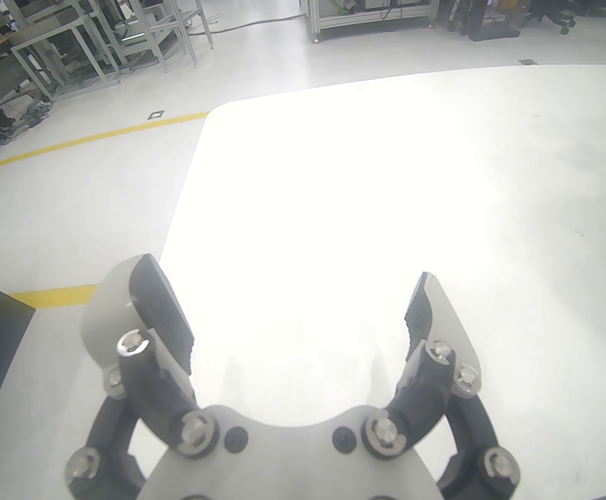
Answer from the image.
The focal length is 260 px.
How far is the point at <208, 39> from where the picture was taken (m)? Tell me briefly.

The point at <208, 39> lies at roughly 3.005 m from the camera.

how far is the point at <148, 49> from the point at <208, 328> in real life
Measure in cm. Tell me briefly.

Measured point to point, the point at <208, 328> and the point at <148, 49> are 443.8 cm apart.

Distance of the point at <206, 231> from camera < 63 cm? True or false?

True.

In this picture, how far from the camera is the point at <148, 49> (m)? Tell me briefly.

The point at <148, 49> sits 3.215 m from the camera.

